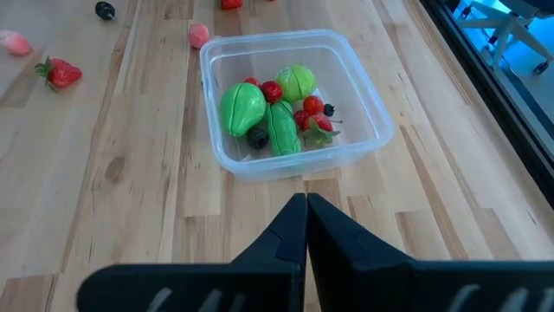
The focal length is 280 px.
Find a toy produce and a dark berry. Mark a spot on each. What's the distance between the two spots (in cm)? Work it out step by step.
Toy produce: pixel (243, 100), depth ≈ 30.2 cm
Dark berry: pixel (256, 134), depth ≈ 31.5 cm
Gap across the image ≈ 3.8 cm
Depth gap = 31.5 − 30.2 = 1.3 cm
Total distance = √(gap across the image² + depth gap²) = √(3.8² + 1.3²) = 4.0 cm
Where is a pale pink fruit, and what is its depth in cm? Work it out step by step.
Pixel: (199, 34)
Opposite edges: (198, 23), (198, 48)
Size in the image = 48 − 23 = 25 px
Actual size ≈ 3.3 cm
Depth = focal length × actual size ÷ size in the image = 280 × 3.3 ÷ 25 = 37.0 cm
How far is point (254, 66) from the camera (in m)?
0.338
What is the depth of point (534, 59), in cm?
196.6
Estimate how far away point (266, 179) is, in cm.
30.5
